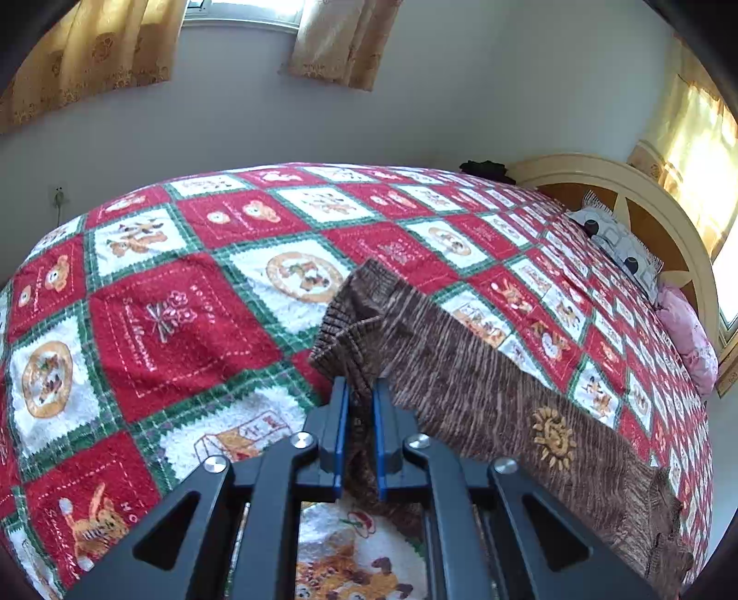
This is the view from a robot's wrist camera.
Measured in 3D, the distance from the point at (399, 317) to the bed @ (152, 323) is 15.4 centimeters.
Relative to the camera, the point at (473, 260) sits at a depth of 29.7 centimeters.
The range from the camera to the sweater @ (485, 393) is 17.1 centimeters.
